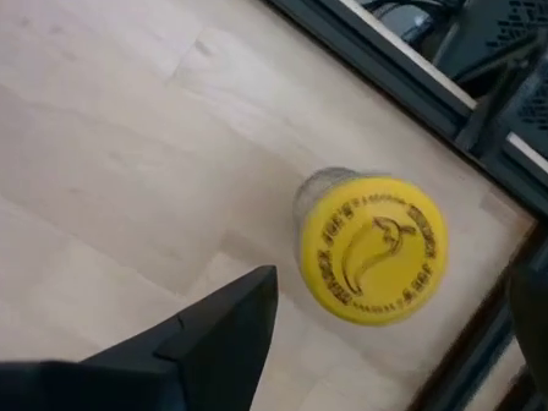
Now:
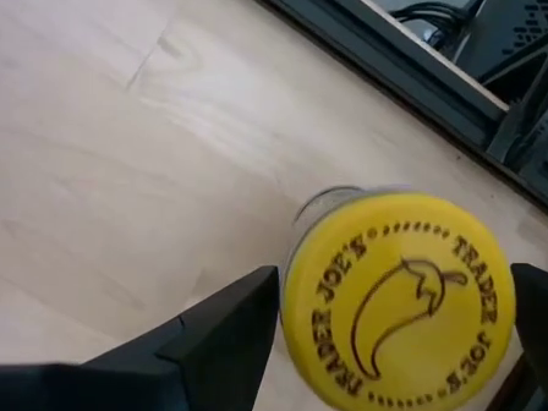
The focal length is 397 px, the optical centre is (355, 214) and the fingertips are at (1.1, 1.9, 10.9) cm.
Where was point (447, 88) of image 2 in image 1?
[425, 89]
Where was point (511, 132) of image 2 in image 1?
[476, 127]
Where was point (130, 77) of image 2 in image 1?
[170, 73]
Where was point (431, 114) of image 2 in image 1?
[412, 109]
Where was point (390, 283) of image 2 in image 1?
[367, 233]
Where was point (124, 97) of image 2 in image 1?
[165, 89]
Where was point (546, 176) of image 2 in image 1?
[503, 163]
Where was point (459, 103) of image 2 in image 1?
[435, 101]
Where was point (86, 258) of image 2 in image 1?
[134, 219]
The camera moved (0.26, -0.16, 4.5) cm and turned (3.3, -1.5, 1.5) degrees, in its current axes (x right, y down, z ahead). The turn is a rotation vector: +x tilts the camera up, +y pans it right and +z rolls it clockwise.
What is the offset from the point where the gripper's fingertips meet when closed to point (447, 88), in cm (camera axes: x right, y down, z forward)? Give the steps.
Same point in image 1: (425, 89)
Lens distortion: small
With the camera's turn undone = (425, 89) rotated by (-3.3, 1.5, -1.5) degrees = (432, 111)
Disparity in y = 111 - 88 = 23 px
Pixels from centre = 111 - 214 = -103 px
Depth = (focal length * move down - pixels from centre * move ahead) / disparity = (397 * (-0.16) - (-103) * 4.5) / 23 = (-63.52 - (-463.5)) / 23 = 399.98 / 23 = 17.4 cm
Right of the camera = (x - centre x) * depth / focal length = (447 - 355) * 17.4 / 397 = 4.0 cm
Down from the camera = (y - centre y) * depth / focal length = (88 - 214) * 17.4 / 397 = -5.5 cm
Offset = (right, down, depth) - fingertips = (4.0, -5.5, 17.4) - (1.1, 1.9, 10.9) = (2.9, -7.4, 6.5) cm
Is that point where the fingertips would close? no
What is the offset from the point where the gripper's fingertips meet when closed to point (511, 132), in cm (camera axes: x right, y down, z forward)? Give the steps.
Same point in image 1: (476, 127)
Lens distortion: small
With the camera's turn undone = (476, 127) rotated by (-3.3, 1.5, -1.5) degrees = (484, 147)
Disparity in x = 484 - 511 = -27 px
Pixels from centre = 484 - 355 = 129 px
Depth = (focal length * move right - pixels from centre * move ahead) / disparity = (397 * 0.26 - 129 * 4.5) / (-27) = (103.22 - 580.5) / (-27) = -477.28 / (-27) = 17.7 cm
Right of the camera = (x - centre x) * depth / focal length = (511 - 355) * 17.7 / 397 = 7.0 cm
Down from the camera = (y - centre y) * depth / focal length = (132 - 214) * 17.7 / 397 = -3.7 cm
Offset = (right, down, depth) - fingertips = (7.0, -3.7, 17.7) - (1.1, 1.9, 10.9) = (5.9, -5.6, 6.8) cm
Is that point where the fingertips would close? no
